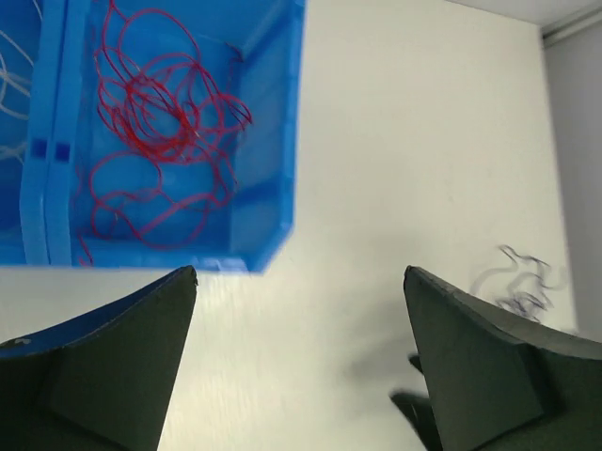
Tell me the distance from the viewpoint to the spot at (130, 404). Tell me briefly.
93 mm or so.
I'd like the distance from the camera to the spot at (527, 422). Tell me briefly.
69 mm or so.
Which is closer to where the photo was taken from, the spot at (338, 395) or the spot at (509, 175)? Answer in a sentence.
It's the spot at (338, 395).
Determine whether the spot at (438, 14) is located at a distance greater than 1000 mm from the camera. True or false?
false
Estimate depth: the spot at (186, 83). Answer in a sentence.
The spot at (186, 83) sits about 343 mm away.
